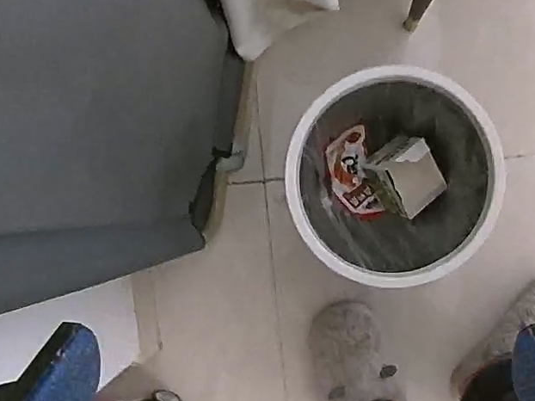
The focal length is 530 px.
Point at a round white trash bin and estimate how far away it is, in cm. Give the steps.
Location: (324, 243)
Endpoints: (394, 66), (394, 286)
Size in the image = 286 - 66 = 220 px
Physical size ≈ 24.6 cm
Depth = focal length * physical size / size in the image = 530 * 24.6 / 220 = 59.3 cm
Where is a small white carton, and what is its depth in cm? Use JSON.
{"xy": [410, 175], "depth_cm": 68.8}
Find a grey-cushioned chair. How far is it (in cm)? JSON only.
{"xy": [23, 40], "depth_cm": 29.7}
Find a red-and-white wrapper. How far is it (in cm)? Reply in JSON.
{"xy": [353, 175], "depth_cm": 76.0}
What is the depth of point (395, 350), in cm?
83.4
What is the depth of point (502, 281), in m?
0.831
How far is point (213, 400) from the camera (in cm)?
84.3
